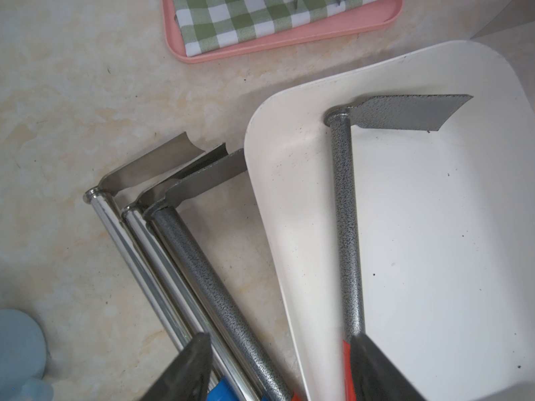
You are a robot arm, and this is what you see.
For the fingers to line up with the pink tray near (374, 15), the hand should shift 13 centimeters to the right.
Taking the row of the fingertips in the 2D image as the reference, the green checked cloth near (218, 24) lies above it.
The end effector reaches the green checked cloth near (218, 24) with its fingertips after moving 7 centimeters to the left, 15 centimeters up and 28 centimeters forward.
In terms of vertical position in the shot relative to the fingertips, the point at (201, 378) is further down.
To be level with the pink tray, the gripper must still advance 29 centimeters.
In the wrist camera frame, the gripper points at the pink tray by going up.
